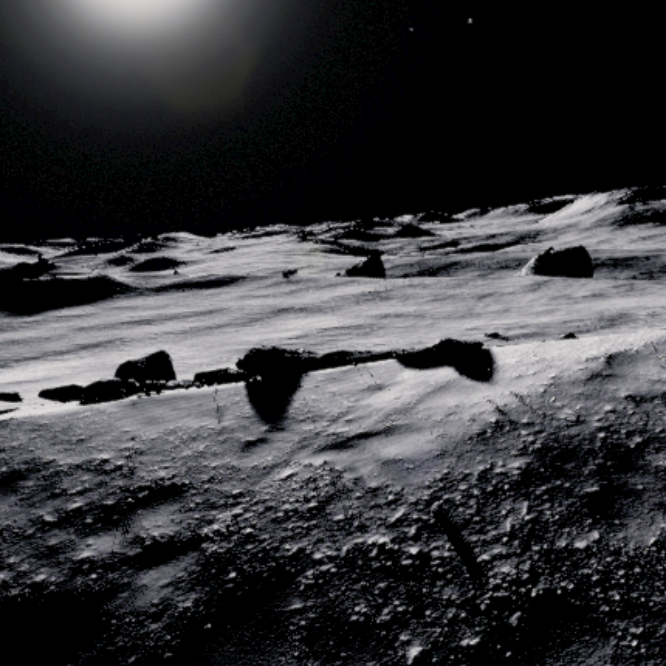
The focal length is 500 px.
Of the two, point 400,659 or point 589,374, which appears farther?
point 589,374

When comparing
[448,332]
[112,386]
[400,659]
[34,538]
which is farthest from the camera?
[448,332]

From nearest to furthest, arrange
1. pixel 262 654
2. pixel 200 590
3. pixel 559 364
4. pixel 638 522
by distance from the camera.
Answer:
pixel 262 654
pixel 638 522
pixel 200 590
pixel 559 364

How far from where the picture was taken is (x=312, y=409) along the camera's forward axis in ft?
24.0

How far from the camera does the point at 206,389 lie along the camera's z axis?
8.50 m

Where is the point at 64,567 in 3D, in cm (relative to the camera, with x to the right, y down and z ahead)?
(-246, 217, 463)

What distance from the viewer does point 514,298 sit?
72.2m

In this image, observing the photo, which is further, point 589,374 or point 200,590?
point 589,374

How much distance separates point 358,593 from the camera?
3705 millimetres

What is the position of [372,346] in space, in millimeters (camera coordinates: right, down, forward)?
(3866, 1340, 47350)

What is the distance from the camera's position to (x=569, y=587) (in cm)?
336

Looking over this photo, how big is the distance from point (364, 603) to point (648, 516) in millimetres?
2342

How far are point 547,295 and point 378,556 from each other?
75075mm

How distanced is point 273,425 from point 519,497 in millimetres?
3652

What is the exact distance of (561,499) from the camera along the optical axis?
416cm

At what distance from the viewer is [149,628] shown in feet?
12.7

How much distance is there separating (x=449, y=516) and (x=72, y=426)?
5.94 metres

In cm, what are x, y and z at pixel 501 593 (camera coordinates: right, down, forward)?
(120, 187, 344)

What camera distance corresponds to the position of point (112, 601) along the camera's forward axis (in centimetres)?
420

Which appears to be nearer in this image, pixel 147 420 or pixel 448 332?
pixel 147 420

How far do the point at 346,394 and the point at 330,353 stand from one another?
213 centimetres

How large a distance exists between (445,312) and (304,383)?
5940 centimetres

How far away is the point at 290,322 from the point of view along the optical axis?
224 ft
